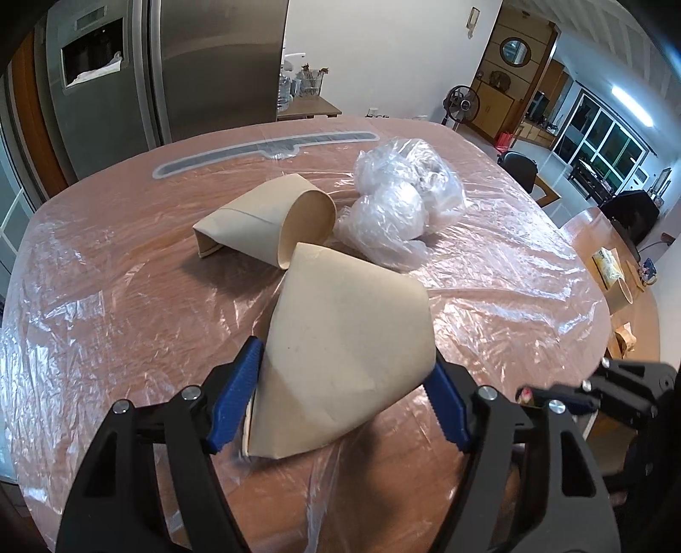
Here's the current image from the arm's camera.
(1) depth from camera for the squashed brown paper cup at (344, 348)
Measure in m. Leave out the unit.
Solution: 0.094
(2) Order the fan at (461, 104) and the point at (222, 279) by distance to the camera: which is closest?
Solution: point at (222, 279)
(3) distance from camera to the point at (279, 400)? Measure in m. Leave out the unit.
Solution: 0.092
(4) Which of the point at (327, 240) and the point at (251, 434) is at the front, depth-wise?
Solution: point at (251, 434)
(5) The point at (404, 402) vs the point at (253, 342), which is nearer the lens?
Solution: point at (253, 342)
